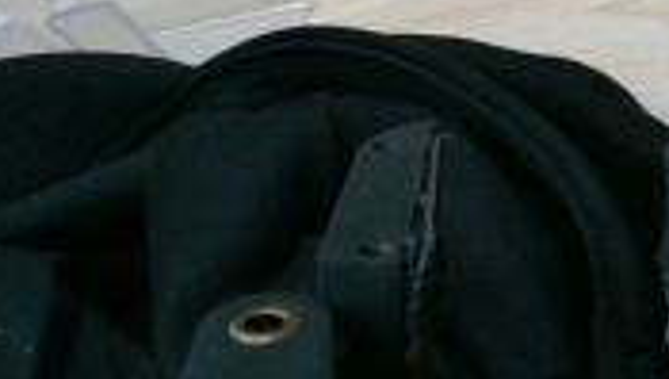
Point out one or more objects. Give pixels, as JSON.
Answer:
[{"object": "cap", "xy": [250, 181]}]

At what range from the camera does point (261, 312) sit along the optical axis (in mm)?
75

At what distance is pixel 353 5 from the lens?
0.30 meters

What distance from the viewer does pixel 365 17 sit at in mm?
294

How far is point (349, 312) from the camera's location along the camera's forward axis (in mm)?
77

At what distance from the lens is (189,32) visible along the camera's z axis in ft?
1.11

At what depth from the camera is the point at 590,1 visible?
0.779 feet

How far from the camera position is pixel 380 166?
94 mm
